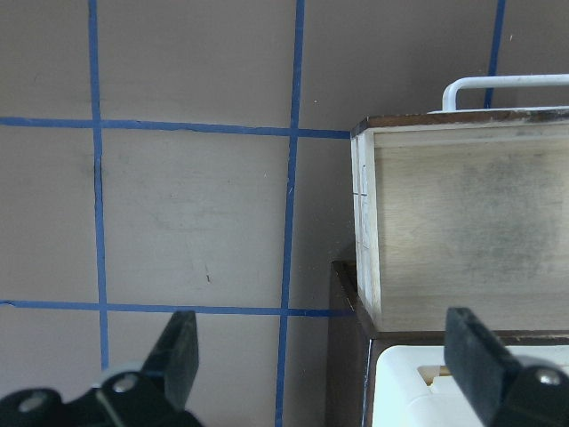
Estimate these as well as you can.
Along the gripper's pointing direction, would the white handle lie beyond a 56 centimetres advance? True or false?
False.
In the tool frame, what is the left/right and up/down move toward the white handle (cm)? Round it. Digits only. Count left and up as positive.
-21, +11
